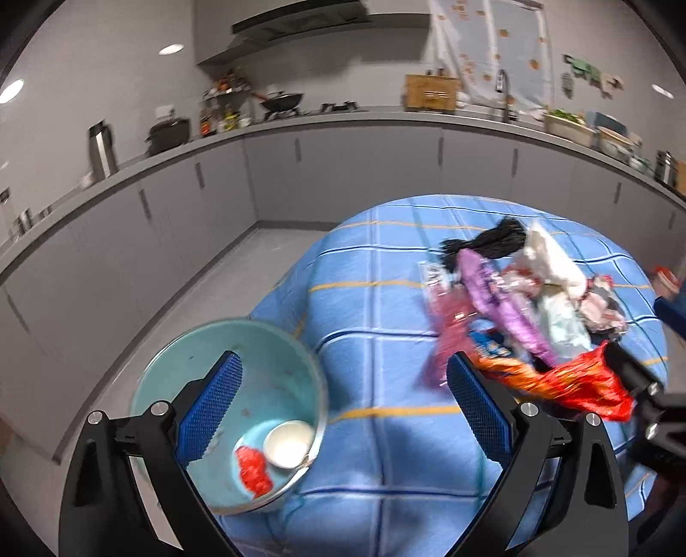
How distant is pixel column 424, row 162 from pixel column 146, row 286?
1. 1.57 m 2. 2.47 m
1

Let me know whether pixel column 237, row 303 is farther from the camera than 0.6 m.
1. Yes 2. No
1

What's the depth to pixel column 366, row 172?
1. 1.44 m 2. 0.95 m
1

